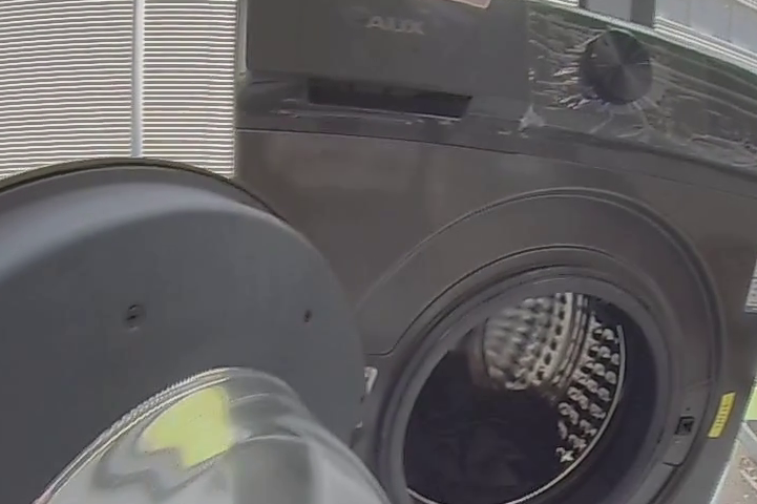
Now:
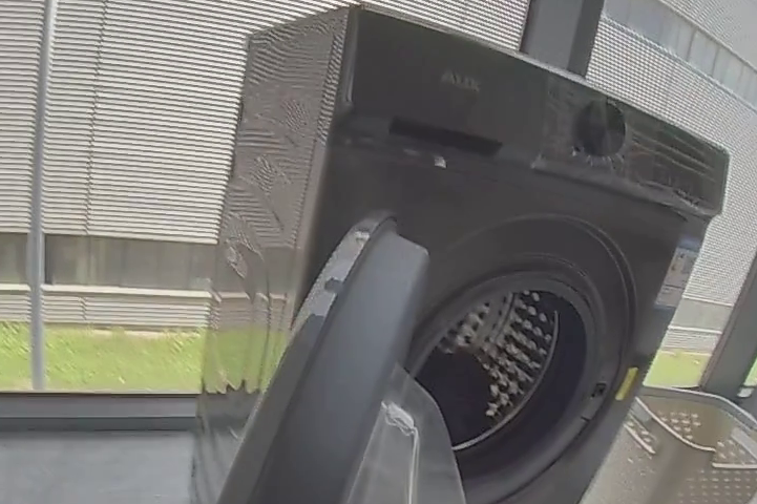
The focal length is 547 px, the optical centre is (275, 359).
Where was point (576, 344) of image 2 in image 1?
[645, 364]
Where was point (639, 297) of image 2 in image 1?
[724, 299]
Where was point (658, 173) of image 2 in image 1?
[717, 124]
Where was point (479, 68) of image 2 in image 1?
[422, 10]
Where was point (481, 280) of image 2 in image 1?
[490, 284]
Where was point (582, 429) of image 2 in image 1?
[671, 475]
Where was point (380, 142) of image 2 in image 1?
[304, 115]
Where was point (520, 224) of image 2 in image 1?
[525, 204]
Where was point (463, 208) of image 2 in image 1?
[436, 188]
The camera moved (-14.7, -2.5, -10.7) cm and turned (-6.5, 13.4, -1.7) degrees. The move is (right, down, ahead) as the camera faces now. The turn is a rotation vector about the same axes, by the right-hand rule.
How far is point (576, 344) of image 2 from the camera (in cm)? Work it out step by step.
Match in image 1: (645, 364)
Lens distortion: too large to triangulate
Depth by eye: about 66.6 cm
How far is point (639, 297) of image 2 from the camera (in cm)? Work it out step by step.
Match in image 1: (724, 299)
Lens distortion: too large to triangulate
Depth by eye: about 63.6 cm
